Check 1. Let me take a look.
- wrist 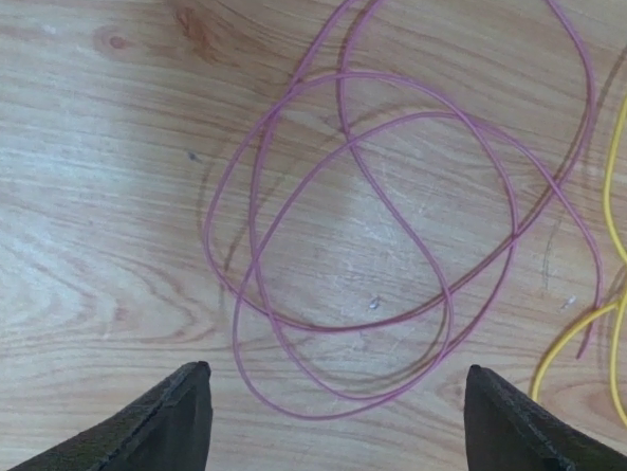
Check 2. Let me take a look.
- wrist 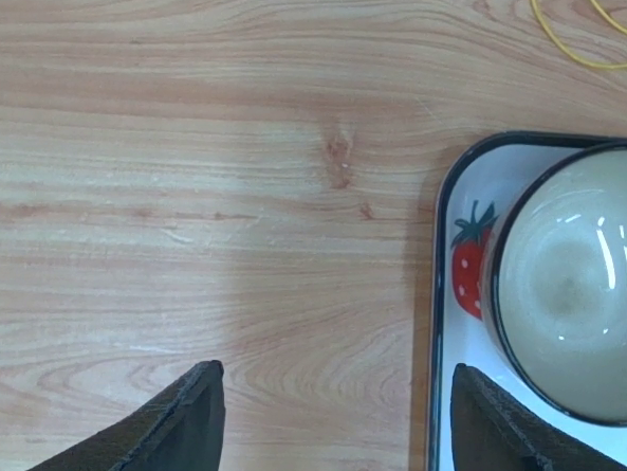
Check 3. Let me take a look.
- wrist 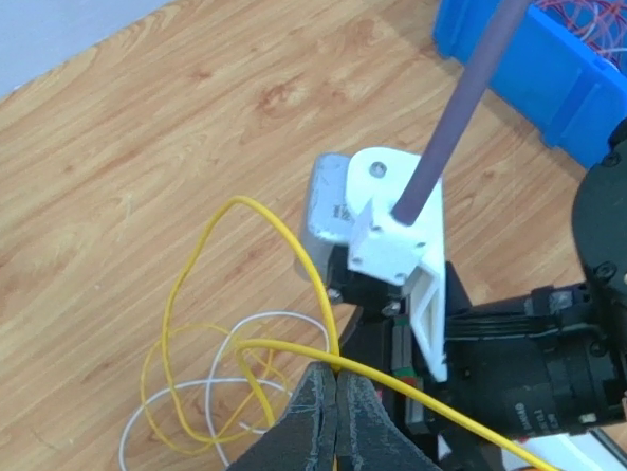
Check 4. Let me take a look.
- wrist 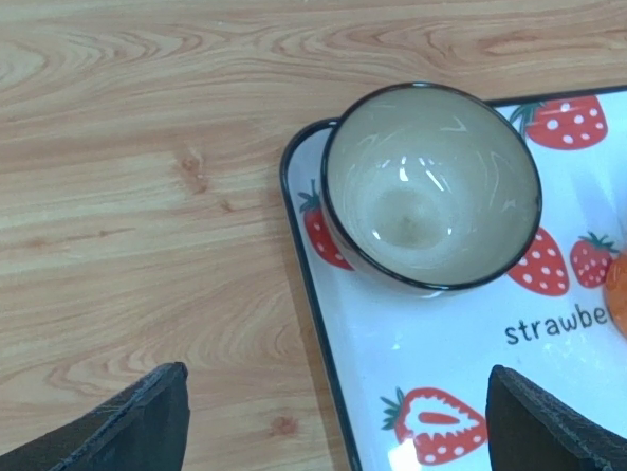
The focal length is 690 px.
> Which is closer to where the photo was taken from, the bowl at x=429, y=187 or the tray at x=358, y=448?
The tray.
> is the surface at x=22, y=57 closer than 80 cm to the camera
Yes.
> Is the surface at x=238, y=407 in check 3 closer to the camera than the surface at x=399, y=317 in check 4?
No.
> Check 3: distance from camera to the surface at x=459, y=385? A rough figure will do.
26 cm.
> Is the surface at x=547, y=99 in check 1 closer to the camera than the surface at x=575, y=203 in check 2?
Yes.
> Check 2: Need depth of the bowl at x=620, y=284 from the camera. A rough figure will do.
36 cm.
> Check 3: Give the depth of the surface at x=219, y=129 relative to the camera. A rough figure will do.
63 cm.
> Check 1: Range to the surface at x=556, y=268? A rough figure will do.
21 cm.
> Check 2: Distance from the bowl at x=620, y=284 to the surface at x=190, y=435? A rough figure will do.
31 cm.
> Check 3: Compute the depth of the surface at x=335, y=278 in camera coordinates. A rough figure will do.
21 cm.
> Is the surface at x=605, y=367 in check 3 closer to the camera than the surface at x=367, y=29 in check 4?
Yes.
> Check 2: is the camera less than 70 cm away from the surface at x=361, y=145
Yes.
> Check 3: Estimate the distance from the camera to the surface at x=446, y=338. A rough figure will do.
26 cm.
